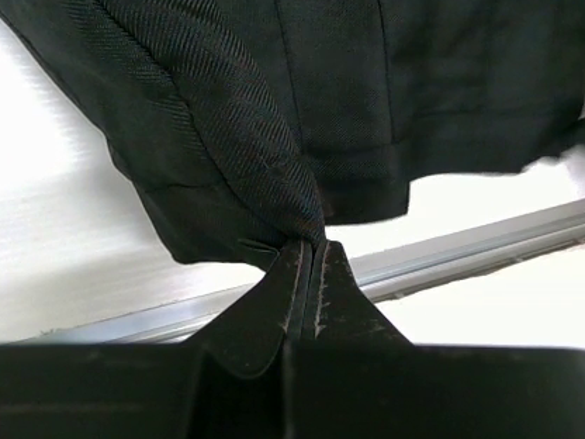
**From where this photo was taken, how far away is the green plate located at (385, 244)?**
I don't see the green plate anywhere in the frame.

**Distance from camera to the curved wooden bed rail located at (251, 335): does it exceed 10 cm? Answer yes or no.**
The camera can't see the curved wooden bed rail from here.

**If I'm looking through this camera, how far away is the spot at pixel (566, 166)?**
33 cm

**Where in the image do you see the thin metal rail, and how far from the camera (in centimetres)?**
(488, 248), 33 cm

